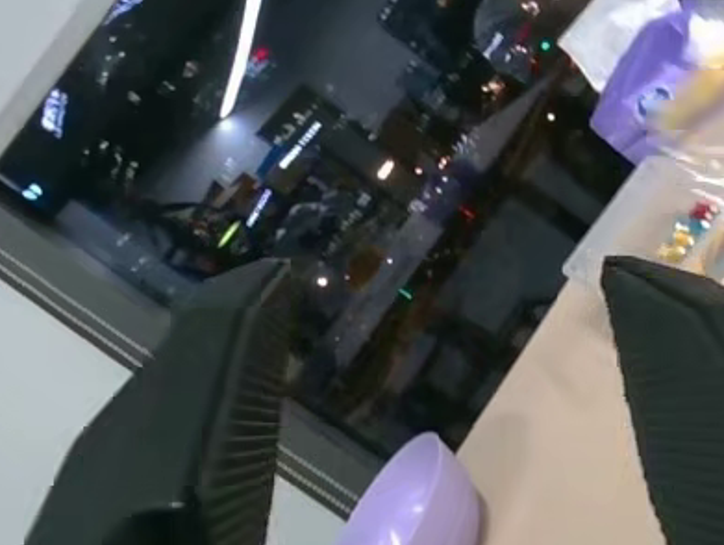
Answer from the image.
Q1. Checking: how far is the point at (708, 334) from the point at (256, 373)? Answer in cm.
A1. 4.6

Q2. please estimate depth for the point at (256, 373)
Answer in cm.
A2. 7.8

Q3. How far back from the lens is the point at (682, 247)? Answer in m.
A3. 0.412

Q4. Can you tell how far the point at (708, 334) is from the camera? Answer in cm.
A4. 7.4

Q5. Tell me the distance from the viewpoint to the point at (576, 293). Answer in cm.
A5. 54.1

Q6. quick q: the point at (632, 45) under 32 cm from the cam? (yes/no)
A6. no

